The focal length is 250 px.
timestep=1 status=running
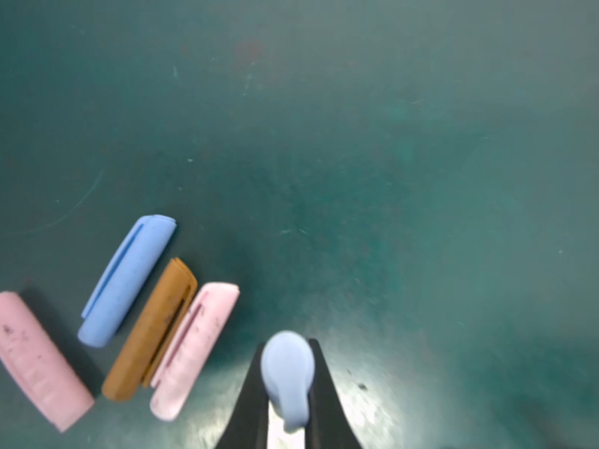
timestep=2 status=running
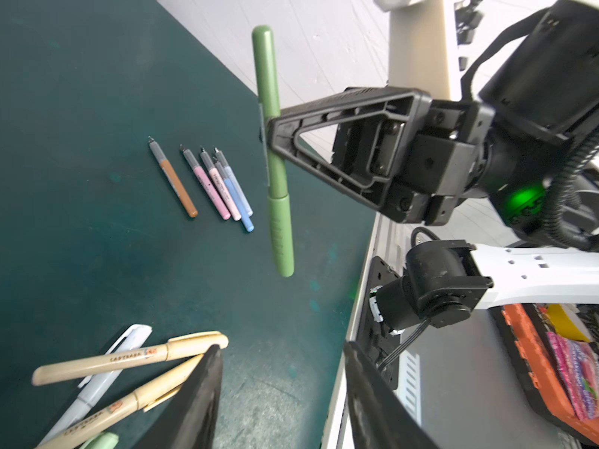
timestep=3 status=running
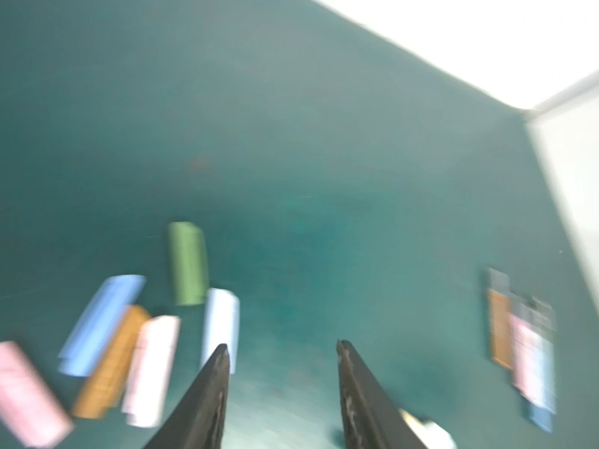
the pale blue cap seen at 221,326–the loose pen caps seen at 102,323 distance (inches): 2.9
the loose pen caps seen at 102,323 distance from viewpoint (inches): 6.0
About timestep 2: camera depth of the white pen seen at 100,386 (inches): 6.9
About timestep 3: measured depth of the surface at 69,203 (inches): 6.6
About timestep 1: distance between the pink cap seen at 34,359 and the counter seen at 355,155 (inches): 7.0
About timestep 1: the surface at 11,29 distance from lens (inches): 4.4
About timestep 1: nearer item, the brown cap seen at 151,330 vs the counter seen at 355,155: brown cap
